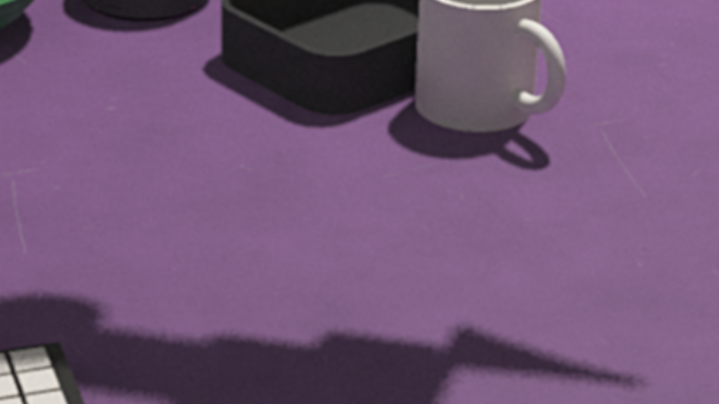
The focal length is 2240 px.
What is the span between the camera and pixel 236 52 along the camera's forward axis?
1333 millimetres

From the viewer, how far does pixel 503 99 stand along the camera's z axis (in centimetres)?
127.3

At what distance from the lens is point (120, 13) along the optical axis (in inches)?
54.89

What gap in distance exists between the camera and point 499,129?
1.28 meters

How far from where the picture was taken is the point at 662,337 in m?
1.09

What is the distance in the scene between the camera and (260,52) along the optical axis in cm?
131.5

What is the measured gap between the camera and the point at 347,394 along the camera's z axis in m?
1.04

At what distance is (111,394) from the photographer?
3.404 ft
